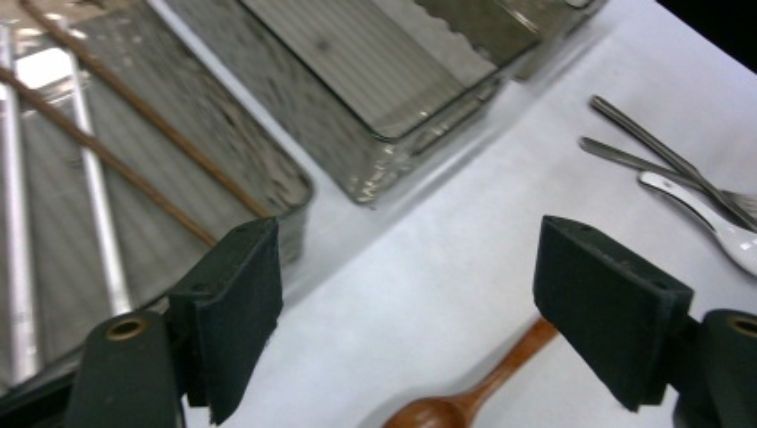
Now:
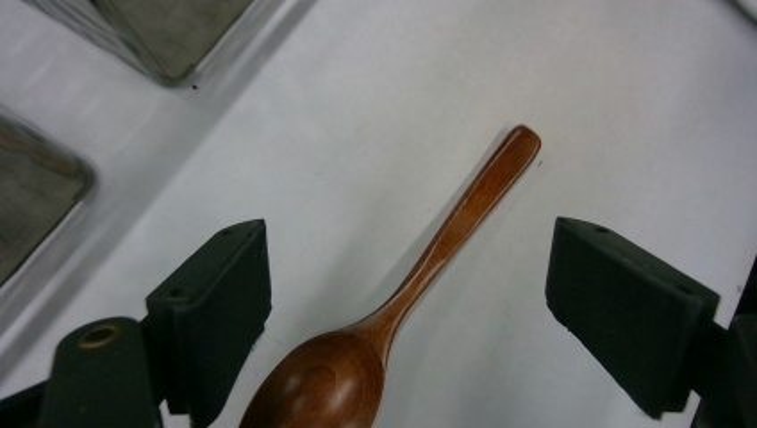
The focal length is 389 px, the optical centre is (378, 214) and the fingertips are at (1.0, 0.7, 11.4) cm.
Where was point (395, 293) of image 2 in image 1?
[482, 380]
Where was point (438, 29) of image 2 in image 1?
[527, 211]
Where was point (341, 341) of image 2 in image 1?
[442, 406]
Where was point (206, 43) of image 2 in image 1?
[388, 185]
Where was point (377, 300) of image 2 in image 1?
[467, 382]
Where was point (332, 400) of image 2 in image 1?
out of view
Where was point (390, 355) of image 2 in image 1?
[468, 427]
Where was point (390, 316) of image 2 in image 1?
[476, 396]
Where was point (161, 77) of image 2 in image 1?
[358, 198]
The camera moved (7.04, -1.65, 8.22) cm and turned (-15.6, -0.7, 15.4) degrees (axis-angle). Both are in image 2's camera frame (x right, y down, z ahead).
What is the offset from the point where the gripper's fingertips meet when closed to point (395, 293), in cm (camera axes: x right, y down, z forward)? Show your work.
Same point in image 1: (482, 380)
Lens distortion: small
Corrected for the turn = (482, 380) rotated by (15.6, 0.7, -15.4) degrees = (505, 236)
Disparity in x = 505 - 395 = 110 px
Pixels from centre = 505 - 378 = 127 px
Depth = (focal length * move right - pixels from centre * move ahead) / disparity = (389 * 7.04 - 127 * 8.22) / 110 = (2738.56 - 1043.94) / 110 = 1694.62 / 110 = 15.4 cm
Right of the camera = (x - centre x) * depth / focal length = (395 - 378) * 15.4 / 389 = 0.7 cm
Down from the camera = (y - centre y) * depth / focal length = (293 - 214) * 15.4 / 389 = 3.1 cm
Offset = (right, down, depth) - fingertips = (0.7, 3.1, 15.4) - (1.0, 0.7, 11.4) = (-0.3, 2.4, 4.0) cm
Between the fingers? no
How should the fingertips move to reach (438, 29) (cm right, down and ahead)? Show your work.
Same point in image 1: (527, 211)
Lens distortion: small
Corrected for the turn = (527, 211) rotated by (15.6, 0.7, -15.4) degrees = (520, 60)
Disparity in x = 520 - 438 = 82 px
Pixels from centre = 520 - 378 = 142 px
Depth = (focal length * move right - pixels from centre * move ahead) / disparity = (389 * 7.04 - 142 * 8.22) / 82 = (2738.56 - 1167.24) / 82 = 1571.32 / 82 = 19.2 cm
Right of the camera = (x - centre x) * depth / focal length = (438 - 378) * 19.2 / 389 = 3.0 cm
Down from the camera = (y - centre y) * depth / focal length = (29 - 214) * 19.2 / 389 = -9.1 cm
Offset = (right, down, depth) - fingertips = (3.0, -9.1, 19.2) - (1.0, 0.7, 11.4) = (2.0, -9.8, 7.8) cm
Between the fingers? no
